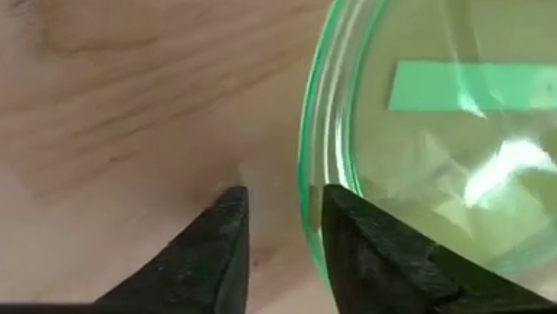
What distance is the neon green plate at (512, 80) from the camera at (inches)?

I'd estimate 4.8 in.

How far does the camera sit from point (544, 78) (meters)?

Point (544, 78) sits about 0.126 m away.

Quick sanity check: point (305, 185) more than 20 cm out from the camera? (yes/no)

no

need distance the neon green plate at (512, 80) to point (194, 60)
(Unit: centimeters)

It comes to 8.2 cm.

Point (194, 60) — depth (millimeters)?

Around 88 mm.

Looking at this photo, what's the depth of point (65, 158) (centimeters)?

Its depth is about 8.7 cm.

